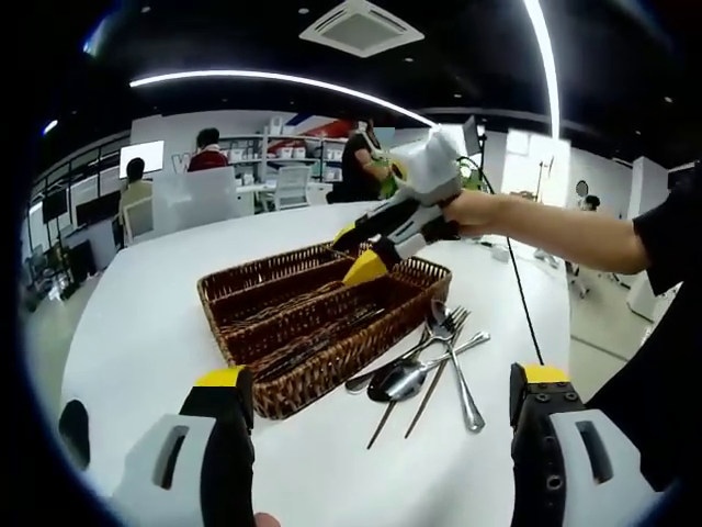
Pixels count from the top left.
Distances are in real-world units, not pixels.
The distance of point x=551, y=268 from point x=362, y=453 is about 764 mm.
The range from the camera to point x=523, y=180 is 3617 mm.
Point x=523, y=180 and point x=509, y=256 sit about 4328 mm from each other.
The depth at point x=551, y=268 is 596 mm.
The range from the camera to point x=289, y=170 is 2144 mm.
